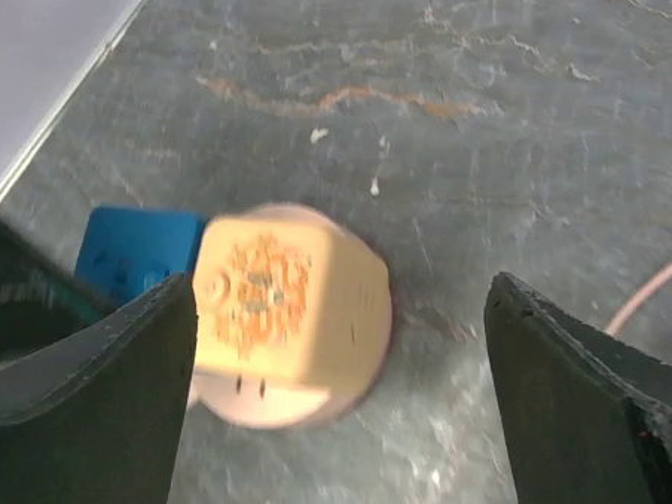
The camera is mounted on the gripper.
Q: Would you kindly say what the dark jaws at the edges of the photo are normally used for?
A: They are normally used for gripping and holding objects.
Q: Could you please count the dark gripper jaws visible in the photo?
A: Two jaws
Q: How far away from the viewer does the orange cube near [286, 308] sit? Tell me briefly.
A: I'd estimate 0.219 m.
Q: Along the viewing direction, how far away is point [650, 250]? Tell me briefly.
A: 0.254 m from the camera.
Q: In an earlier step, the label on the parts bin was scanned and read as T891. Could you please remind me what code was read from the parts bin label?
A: The code read from the parts bin label was T891.
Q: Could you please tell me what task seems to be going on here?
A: Reaching for a yellow-orange block-like object
